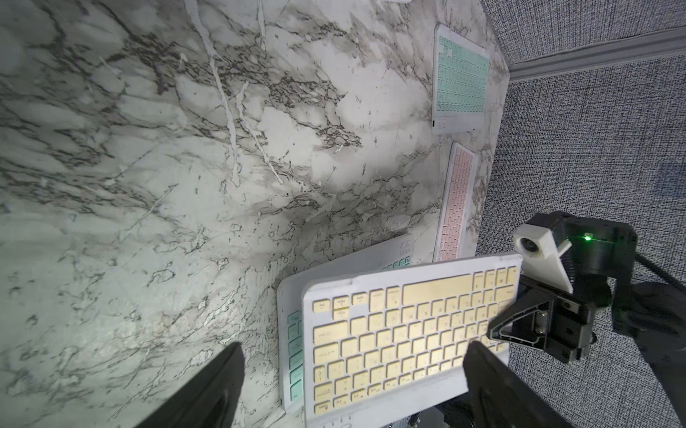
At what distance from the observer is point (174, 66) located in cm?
15.3

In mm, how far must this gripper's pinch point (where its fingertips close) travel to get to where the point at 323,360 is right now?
111

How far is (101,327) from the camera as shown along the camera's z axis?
0.149 metres

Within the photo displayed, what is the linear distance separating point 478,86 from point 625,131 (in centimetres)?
38.7

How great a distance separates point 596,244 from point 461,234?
0.985 feet

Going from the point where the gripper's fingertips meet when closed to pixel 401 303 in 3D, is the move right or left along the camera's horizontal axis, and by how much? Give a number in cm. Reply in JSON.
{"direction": "right", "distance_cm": 4.5}

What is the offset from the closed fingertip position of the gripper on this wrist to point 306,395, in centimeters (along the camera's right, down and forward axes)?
(-3.5, 8.0, 9.4)

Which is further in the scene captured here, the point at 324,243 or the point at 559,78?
the point at 559,78

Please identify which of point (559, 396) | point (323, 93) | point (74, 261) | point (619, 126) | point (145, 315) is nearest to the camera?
point (74, 261)

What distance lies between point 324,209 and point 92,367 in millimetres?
201

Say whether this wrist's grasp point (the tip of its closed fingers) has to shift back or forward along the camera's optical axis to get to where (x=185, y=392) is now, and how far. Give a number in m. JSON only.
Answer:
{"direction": "back", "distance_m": 0.025}

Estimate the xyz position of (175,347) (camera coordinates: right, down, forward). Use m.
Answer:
(-0.133, 0.092, 0.181)

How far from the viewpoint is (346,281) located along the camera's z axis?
0.187 meters

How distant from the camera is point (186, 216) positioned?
6.74 inches

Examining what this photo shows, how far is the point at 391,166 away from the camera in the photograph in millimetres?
340

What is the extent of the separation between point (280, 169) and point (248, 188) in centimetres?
3.3

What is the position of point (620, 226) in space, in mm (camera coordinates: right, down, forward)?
(309, 9, 274)

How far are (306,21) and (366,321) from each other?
0.250m

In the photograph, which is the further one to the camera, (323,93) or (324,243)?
(324,243)

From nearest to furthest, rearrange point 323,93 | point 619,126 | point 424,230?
point 323,93, point 424,230, point 619,126

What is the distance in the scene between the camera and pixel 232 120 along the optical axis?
0.599ft

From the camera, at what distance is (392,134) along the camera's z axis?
12.96 inches

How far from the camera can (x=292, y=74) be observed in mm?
211

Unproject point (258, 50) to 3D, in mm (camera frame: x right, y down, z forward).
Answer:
(-72, -123, 187)

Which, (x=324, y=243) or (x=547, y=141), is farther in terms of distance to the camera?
(x=547, y=141)

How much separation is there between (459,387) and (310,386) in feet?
0.574

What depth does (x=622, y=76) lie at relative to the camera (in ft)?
1.854
